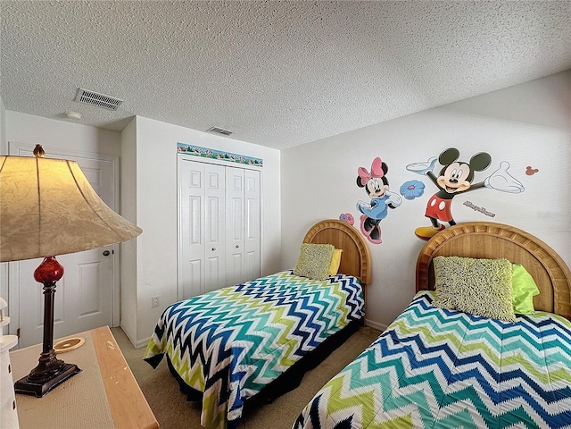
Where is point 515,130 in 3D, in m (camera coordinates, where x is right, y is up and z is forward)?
(1.94, 0.71, 2.03)

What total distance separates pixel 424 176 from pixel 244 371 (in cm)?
241

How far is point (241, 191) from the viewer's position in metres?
3.47

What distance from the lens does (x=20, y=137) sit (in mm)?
2398

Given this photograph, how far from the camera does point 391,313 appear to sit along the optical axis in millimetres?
2727

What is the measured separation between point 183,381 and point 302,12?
2.45 m

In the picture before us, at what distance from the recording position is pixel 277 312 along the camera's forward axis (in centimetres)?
188

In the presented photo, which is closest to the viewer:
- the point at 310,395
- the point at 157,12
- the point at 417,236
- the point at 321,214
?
the point at 157,12

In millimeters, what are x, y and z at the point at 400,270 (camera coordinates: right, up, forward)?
(1267, -616, 2658)

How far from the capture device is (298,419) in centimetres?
113

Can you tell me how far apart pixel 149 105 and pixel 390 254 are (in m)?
2.92

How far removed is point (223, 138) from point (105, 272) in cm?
220

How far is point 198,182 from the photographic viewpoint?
3.00m

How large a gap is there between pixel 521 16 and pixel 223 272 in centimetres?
344

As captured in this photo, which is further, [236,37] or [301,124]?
[301,124]

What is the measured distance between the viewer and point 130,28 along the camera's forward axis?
1350 mm

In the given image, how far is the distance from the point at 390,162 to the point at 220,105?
191 cm

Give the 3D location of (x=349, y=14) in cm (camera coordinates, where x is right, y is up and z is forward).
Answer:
(34, 107, 129)

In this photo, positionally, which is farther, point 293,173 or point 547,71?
point 293,173

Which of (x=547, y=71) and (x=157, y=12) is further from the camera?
(x=547, y=71)

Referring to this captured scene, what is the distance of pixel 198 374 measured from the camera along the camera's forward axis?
1.59 metres

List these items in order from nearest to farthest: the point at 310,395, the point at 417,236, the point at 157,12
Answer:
the point at 157,12
the point at 310,395
the point at 417,236

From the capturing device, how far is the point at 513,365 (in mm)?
1204
